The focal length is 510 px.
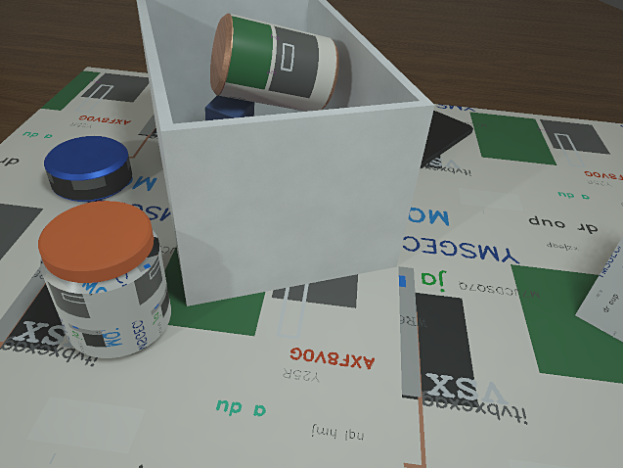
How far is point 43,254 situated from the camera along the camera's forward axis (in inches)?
13.46

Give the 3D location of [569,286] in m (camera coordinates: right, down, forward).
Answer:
(0.247, 0.050, 0.489)

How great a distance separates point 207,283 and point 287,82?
19.7cm

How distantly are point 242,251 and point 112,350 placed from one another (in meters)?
0.123

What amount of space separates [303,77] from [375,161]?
128mm

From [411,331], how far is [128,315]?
22.8 cm

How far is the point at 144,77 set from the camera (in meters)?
0.778

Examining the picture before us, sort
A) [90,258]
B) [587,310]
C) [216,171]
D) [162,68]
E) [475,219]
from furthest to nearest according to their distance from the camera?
[162,68] → [475,219] → [587,310] → [216,171] → [90,258]

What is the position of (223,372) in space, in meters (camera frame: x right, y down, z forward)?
(-0.068, 0.107, 0.394)

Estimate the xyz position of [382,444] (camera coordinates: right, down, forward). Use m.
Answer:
(0.050, 0.147, 0.357)

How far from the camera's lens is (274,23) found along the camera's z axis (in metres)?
0.601

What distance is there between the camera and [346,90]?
1.725 ft

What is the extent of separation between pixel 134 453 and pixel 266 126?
0.780ft

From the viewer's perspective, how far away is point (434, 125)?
70.0cm

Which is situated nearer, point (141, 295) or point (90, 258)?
point (90, 258)

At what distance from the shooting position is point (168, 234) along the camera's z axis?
20.10 inches

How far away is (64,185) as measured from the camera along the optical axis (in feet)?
1.721

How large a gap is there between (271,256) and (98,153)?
251mm

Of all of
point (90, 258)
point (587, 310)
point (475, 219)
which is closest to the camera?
point (90, 258)

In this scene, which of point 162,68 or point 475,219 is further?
point 162,68

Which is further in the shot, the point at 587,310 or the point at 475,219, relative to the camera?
the point at 475,219

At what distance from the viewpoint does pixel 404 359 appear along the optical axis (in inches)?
16.25

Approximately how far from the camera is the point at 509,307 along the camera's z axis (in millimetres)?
463
